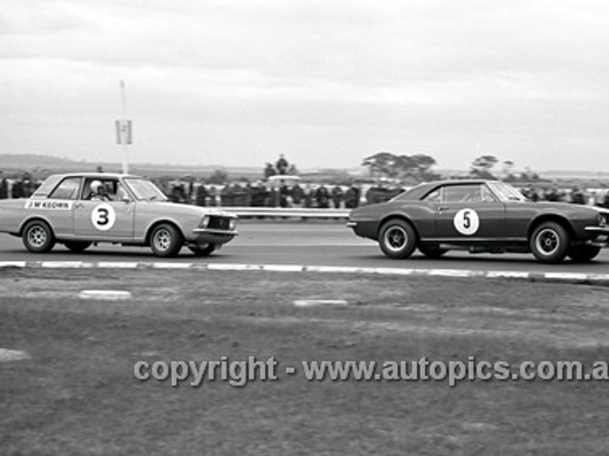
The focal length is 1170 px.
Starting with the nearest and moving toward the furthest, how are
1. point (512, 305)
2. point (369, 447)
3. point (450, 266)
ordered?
point (369, 447) < point (512, 305) < point (450, 266)

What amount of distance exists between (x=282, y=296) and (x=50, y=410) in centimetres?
519

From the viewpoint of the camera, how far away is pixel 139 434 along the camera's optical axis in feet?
20.6

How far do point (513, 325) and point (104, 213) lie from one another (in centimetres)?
1000

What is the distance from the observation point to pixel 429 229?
58.4 feet

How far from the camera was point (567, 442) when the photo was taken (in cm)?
626

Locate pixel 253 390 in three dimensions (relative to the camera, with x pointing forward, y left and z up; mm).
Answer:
(7178, 313, -999)

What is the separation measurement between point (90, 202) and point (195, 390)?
464 inches

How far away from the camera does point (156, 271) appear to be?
14326 millimetres

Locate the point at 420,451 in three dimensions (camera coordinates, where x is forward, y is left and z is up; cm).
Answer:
(603, -59, -115)

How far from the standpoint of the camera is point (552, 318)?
1020cm

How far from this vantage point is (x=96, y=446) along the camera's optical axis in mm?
6080

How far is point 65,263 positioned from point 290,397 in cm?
907

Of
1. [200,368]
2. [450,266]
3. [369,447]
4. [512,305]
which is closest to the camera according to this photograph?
[369,447]

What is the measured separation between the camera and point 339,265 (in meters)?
16.6

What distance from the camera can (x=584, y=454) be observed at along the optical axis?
608 centimetres

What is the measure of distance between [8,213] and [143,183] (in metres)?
2.22

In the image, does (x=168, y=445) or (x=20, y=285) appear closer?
(x=168, y=445)

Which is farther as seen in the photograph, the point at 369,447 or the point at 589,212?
the point at 589,212

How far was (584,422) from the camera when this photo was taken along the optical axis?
6626 millimetres

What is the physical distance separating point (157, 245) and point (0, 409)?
37.8 ft

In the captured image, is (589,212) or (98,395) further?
(589,212)

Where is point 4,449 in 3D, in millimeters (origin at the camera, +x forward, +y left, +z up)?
(5999, 1539, -1135)
